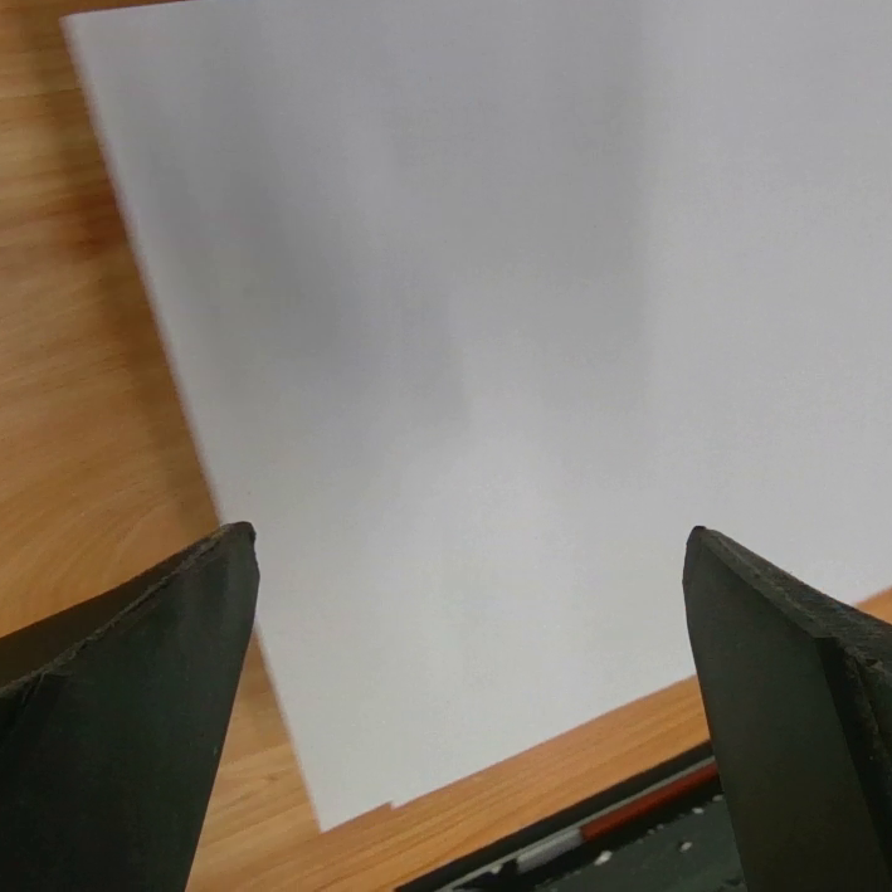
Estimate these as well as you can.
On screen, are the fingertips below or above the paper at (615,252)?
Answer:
Below.
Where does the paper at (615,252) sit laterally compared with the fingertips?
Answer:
Right 4.1 cm.
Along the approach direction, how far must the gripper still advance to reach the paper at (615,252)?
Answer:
11.4 cm.
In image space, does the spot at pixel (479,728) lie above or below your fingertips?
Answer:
Below.
